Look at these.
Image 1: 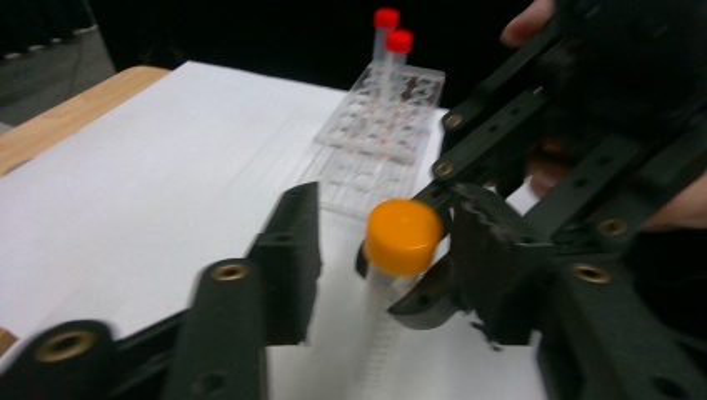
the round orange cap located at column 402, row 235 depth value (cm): 9.7
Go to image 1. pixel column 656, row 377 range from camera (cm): 4.6
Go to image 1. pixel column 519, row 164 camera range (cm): 15.1
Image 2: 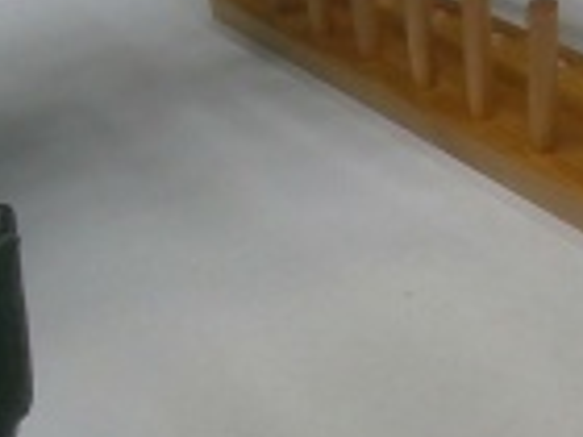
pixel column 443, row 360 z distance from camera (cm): 26.5
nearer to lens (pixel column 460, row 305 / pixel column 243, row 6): pixel column 460, row 305
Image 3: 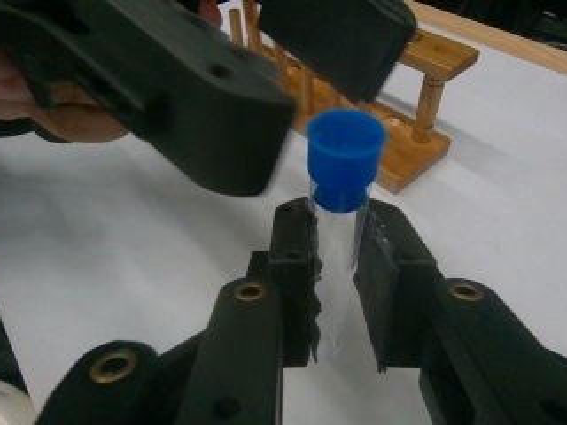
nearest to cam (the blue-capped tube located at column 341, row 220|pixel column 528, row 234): blue-capped tube located at column 341, row 220
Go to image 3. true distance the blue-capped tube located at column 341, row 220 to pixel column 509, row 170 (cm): 26.9
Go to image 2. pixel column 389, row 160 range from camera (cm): 33.8
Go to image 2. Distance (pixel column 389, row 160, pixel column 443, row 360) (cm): 9.7
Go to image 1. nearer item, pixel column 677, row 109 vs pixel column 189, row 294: pixel column 677, row 109
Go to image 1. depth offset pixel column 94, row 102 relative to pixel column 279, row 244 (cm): 39.0
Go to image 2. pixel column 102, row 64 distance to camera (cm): 42.3
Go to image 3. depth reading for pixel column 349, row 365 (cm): 19.8
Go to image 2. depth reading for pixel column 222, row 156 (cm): 35.6
